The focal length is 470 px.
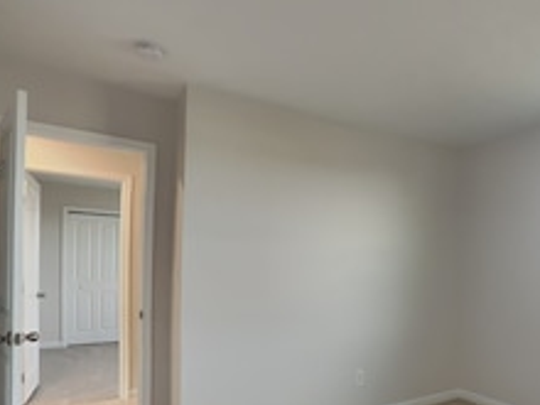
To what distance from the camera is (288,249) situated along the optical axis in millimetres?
3413

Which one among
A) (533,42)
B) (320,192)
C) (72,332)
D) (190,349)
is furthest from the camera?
(72,332)

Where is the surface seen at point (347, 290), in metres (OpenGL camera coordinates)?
(0.68, -0.74, -3.60)

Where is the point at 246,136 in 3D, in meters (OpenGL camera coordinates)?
(-0.08, 0.39, -3.37)

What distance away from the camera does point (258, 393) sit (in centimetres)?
315

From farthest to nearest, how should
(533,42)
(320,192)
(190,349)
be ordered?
(320,192), (190,349), (533,42)

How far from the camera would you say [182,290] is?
3.05 meters

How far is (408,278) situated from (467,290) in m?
0.66

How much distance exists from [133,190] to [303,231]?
165 cm

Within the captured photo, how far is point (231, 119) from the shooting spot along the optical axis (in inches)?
132

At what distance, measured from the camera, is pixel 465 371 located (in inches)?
155

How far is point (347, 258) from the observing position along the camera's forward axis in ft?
11.9

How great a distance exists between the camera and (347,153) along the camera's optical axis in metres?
3.75

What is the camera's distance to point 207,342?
306 cm

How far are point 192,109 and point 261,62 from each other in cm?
58

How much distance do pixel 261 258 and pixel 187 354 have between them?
2.63 ft

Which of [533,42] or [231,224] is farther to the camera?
[231,224]

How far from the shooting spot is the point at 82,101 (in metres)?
3.29

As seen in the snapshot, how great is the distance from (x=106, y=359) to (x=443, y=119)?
5.09 meters

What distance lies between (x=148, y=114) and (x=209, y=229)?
35.0 inches

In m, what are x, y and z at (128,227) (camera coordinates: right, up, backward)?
(-1.13, -0.29, -4.43)

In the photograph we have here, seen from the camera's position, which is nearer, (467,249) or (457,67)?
(457,67)

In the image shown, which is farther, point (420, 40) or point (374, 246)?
point (374, 246)
